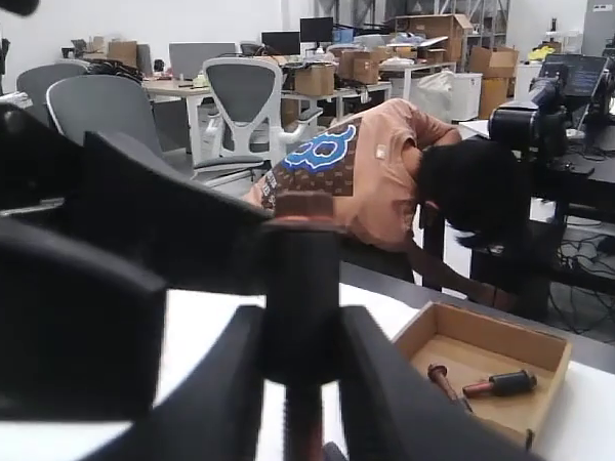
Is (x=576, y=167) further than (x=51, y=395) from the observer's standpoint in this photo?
Yes

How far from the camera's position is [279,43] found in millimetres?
5750

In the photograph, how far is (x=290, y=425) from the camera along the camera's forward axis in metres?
0.116

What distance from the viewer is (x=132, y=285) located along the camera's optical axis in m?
0.077

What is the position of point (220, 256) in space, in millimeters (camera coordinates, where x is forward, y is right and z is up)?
(150, -26, -8)

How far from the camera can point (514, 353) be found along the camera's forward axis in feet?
1.884

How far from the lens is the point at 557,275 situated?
6.758ft

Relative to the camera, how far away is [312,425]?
0.115m

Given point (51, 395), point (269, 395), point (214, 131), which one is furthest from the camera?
point (214, 131)

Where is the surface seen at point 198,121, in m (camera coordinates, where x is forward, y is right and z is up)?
(3.694, -0.808, 0.808)

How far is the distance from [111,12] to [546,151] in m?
4.368

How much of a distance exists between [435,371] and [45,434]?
1.277 feet

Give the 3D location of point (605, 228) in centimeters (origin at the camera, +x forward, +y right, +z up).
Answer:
(273.5, 158.6, 1.1)

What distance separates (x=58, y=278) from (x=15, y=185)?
90 mm

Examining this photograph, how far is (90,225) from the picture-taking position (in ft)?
0.525

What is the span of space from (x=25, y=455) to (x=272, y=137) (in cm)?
245.9

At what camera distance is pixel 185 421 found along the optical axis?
0.073 m

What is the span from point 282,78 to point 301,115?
66.4 centimetres

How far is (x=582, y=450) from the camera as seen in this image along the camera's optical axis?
0.455 metres

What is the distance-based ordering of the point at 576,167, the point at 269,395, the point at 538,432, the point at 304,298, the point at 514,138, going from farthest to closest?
the point at 576,167 → the point at 514,138 → the point at 269,395 → the point at 538,432 → the point at 304,298

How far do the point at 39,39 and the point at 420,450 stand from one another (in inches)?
191.26

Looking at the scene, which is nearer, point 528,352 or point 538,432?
point 538,432

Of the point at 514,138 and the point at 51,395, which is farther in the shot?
the point at 514,138
